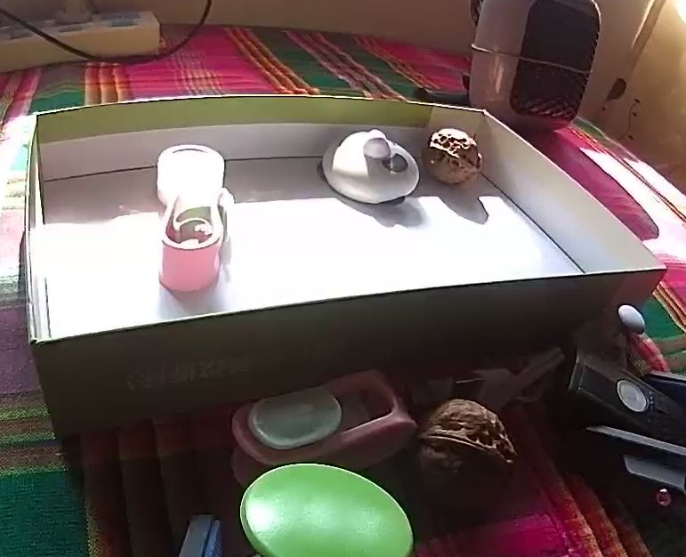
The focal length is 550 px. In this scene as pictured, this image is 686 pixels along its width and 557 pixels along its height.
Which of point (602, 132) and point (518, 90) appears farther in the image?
point (602, 132)

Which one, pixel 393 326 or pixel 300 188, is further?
pixel 300 188

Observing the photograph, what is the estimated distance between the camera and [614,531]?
14.4 centimetres

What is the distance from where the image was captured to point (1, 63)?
1.144 feet

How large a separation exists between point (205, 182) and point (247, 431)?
127 millimetres

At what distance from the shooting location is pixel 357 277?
0.687ft

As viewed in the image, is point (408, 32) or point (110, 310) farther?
point (408, 32)

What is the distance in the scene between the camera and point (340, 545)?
87 mm

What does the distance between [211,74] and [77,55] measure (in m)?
0.110

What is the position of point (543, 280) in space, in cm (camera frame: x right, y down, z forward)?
(6.6, -0.1, 17.3)

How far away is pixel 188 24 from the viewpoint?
0.513 meters

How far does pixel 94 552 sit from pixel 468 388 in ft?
0.360

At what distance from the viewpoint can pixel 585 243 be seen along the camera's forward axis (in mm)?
257

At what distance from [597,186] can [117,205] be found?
12.86 inches

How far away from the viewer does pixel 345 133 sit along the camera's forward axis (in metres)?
0.280

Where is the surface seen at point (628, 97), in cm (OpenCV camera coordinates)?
(44.6, -30.3, 74.8)

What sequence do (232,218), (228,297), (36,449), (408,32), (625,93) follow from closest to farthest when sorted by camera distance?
(36,449)
(228,297)
(232,218)
(408,32)
(625,93)

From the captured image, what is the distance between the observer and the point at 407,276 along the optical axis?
218 millimetres

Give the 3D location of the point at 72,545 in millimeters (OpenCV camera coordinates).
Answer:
(-64, 61, 107)

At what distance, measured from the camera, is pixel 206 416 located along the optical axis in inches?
5.71

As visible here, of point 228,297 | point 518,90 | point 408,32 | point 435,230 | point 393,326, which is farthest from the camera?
point 408,32

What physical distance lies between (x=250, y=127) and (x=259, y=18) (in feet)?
1.162

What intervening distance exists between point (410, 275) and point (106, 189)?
0.135m
